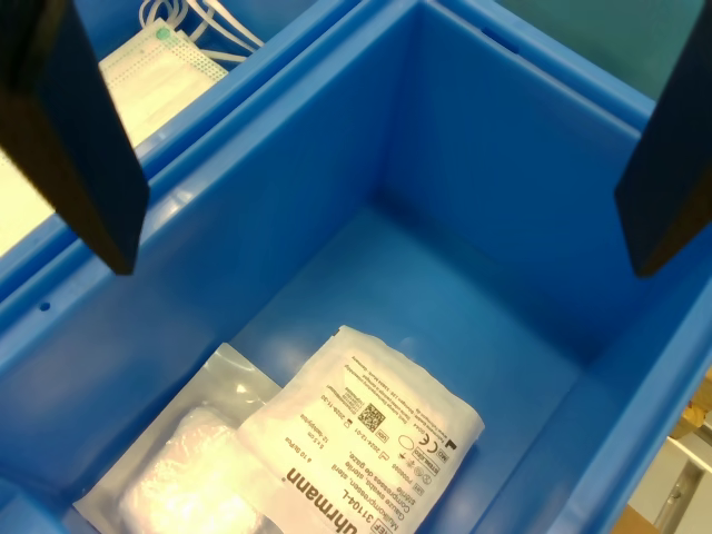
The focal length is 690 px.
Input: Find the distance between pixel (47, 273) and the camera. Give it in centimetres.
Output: Close to 18.5 centimeters.
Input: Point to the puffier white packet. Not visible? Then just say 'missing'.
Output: (185, 473)
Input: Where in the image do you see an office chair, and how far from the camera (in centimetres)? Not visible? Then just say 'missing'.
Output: missing
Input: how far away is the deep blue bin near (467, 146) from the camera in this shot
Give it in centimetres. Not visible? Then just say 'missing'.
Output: It's about 28.5 centimeters away.
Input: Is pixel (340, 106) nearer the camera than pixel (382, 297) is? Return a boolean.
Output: true
